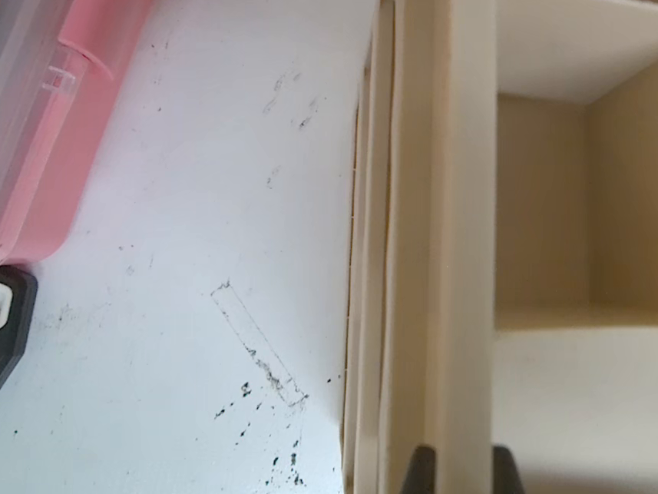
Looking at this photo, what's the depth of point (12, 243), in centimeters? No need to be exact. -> ~29 cm
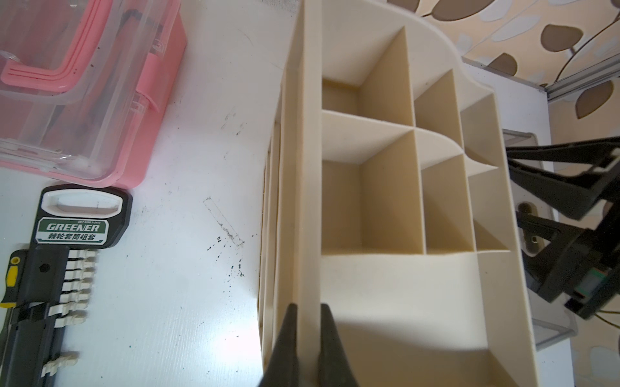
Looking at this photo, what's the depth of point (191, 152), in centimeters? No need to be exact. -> ~33 cm
